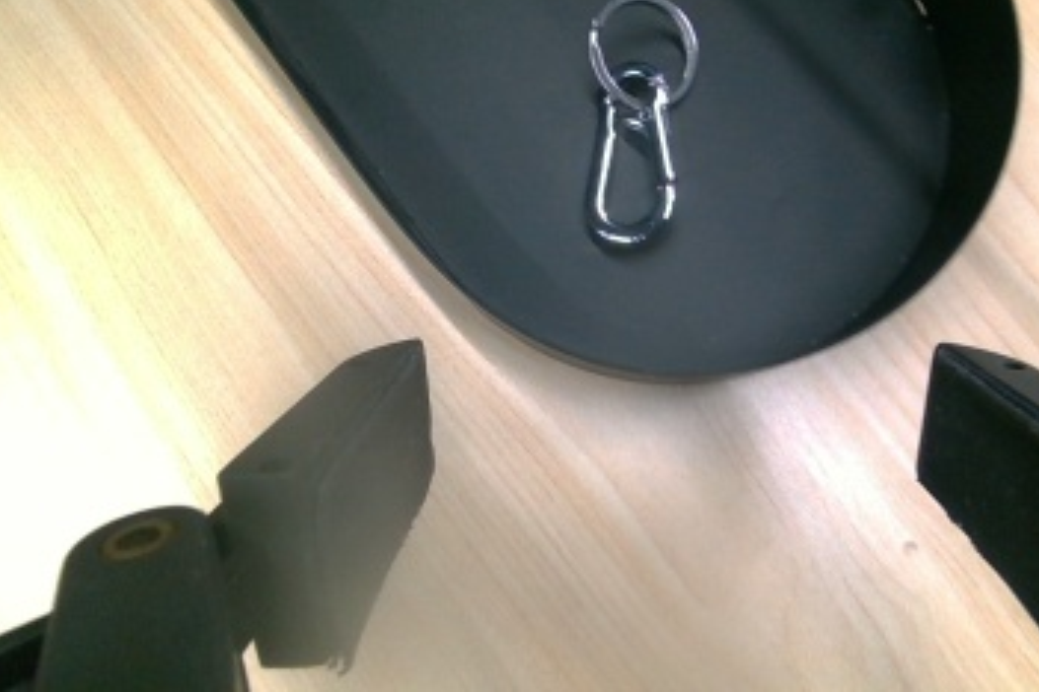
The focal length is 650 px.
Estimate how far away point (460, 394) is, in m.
0.16
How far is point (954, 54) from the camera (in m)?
0.17
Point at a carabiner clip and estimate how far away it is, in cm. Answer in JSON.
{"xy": [646, 122], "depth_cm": 17.3}
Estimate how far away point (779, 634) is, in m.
0.15
